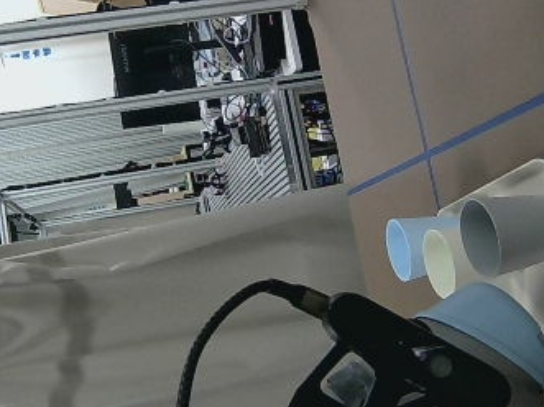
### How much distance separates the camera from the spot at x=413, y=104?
Roughly 1.031 metres

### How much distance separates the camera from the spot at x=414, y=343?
Roughly 0.464 metres

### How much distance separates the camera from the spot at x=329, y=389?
Roughly 0.475 metres

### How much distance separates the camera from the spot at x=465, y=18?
Roughly 0.849 metres

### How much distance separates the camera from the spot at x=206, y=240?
Roughly 1.896 metres

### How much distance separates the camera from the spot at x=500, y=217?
Roughly 0.690 metres

